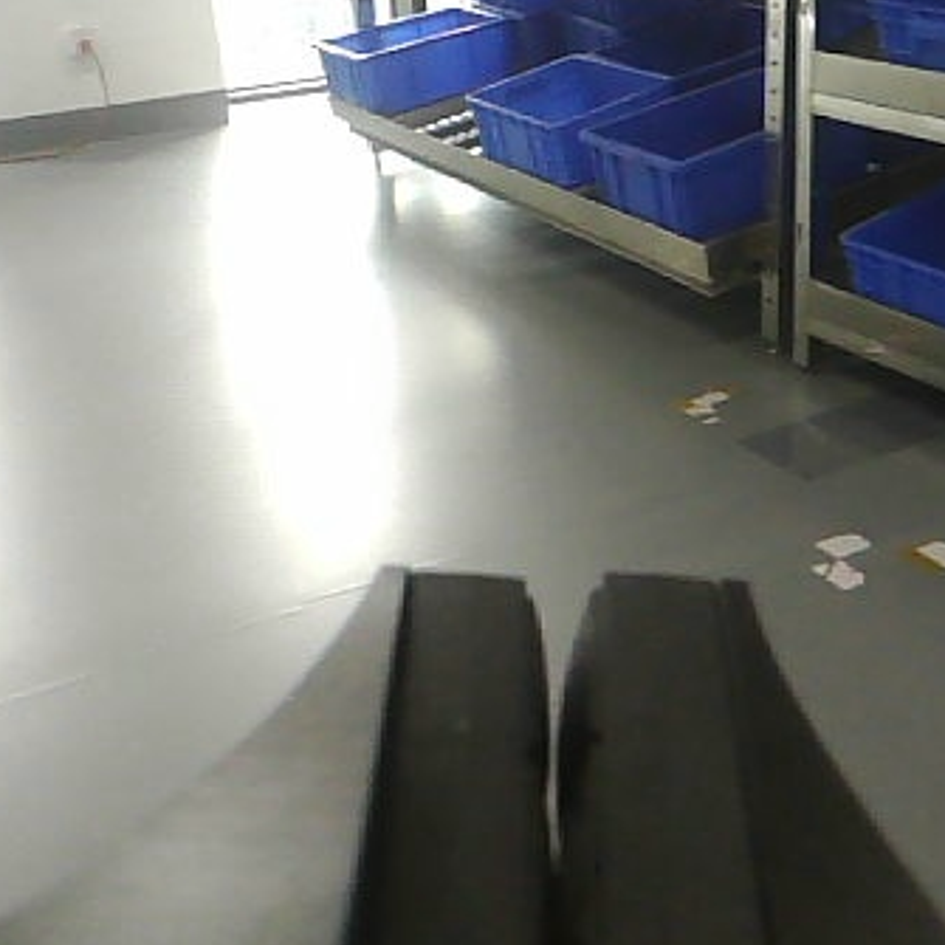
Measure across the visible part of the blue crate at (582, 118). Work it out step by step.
Actual size ≈ 42.0 cm
Edges: (485, 153), (666, 88)
Size in pixels = √((666 - 485)² + (153 - 88)²) = 192 px
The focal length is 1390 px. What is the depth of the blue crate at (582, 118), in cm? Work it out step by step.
Distance from the camera = focal length × actual size / size in pixels = 1390 × 42.0 / 192 = 304.1 cm
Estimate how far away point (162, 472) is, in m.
2.193
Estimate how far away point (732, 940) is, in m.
0.075
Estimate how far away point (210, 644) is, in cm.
174.3
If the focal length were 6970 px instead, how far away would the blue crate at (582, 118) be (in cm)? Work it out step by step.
Distance from the camera = focal length × actual size / size in pixels = 6970 × 42.0 / 192 = 1524.7 cm
